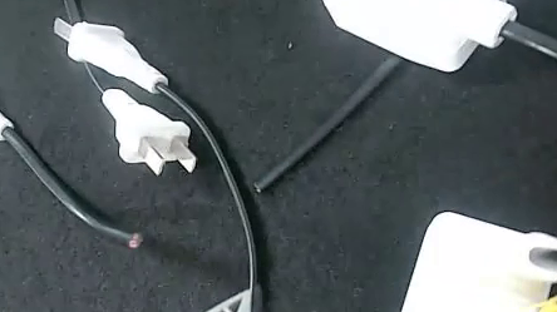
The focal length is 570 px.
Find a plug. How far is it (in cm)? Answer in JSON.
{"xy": [154, 139], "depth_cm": 19.4}
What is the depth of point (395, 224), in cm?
16.5
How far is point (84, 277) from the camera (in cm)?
20.5
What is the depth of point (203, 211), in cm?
19.4
